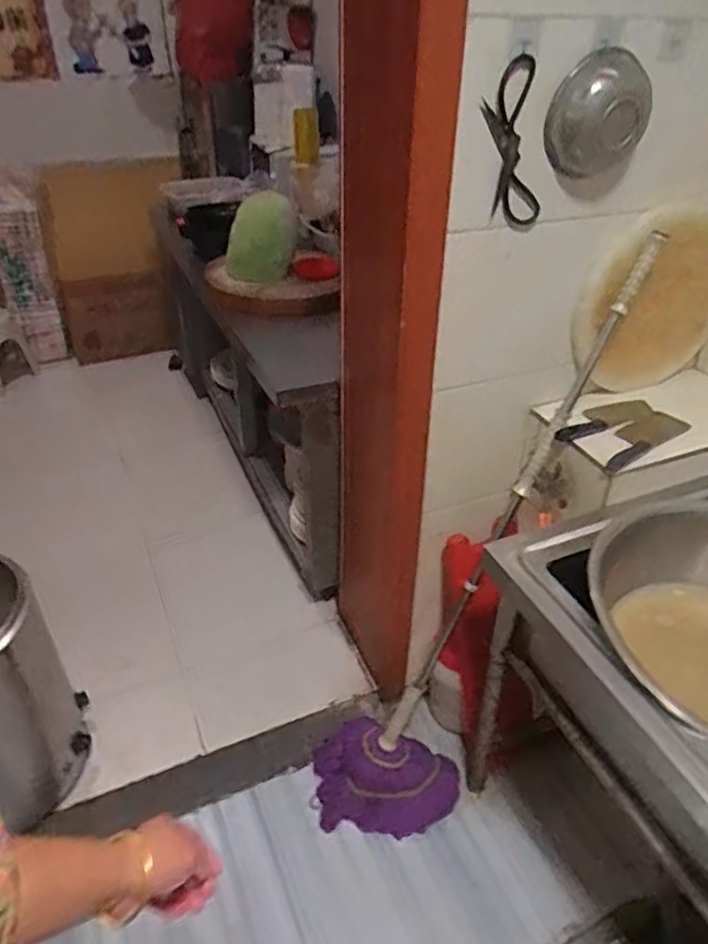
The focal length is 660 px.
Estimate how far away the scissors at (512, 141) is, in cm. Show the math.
Edge pixels: (515, 56), (520, 230)
Actual size across the view ≈ 29.0 cm
Size in the image = √((520 − 515)² + (230 − 56)²) = 174 px
Distance from the camera = focal length × actual size / size in the image = 660 × 29.0 / 174 = 110.0 cm
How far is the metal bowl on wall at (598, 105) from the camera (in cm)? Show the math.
Edge pixels: (597, 48), (597, 176)
Actual size across the view ≈ 21.2 cm
Size in the image = 176 − 48 = 128 px
Distance from the camera = focal length × actual size / size in the image = 660 × 21.2 / 128 = 109.3 cm
